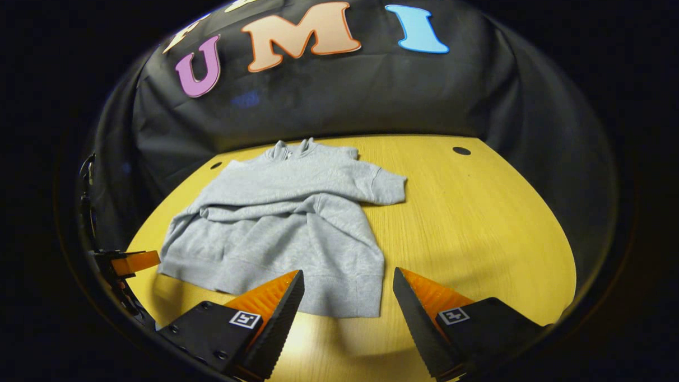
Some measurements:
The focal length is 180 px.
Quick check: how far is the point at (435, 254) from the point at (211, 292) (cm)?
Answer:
Roughly 31.2 centimetres in a straight line.
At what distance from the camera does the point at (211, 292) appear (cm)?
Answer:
16.7 centimetres, roughly.
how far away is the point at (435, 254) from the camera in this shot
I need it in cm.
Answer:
It's 18.8 centimetres away.
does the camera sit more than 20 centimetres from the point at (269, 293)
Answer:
No.
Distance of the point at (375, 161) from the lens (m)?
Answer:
Maybe 0.400 metres.
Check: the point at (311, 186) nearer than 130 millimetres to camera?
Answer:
No.
